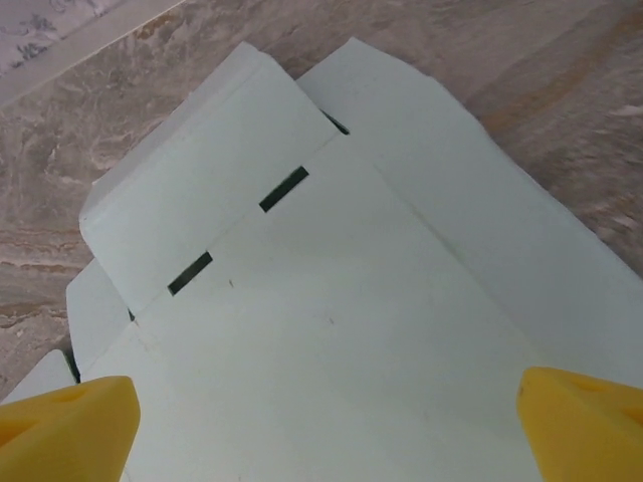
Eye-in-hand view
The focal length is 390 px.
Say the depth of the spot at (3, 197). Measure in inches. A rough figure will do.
8 in

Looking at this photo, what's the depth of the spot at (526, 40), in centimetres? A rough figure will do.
14 cm

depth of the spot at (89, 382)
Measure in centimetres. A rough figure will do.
9 cm

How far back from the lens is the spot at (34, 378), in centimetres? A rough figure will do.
19 cm

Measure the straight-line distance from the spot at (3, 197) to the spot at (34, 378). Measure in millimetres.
99 mm

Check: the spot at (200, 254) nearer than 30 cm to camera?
yes

